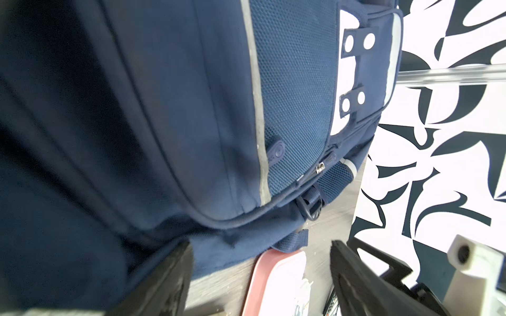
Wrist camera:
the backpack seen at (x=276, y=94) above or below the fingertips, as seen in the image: Above.
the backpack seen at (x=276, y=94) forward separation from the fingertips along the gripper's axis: 4.9 centimeters.
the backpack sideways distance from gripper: Right by 1.2 centimeters.
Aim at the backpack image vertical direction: Up.
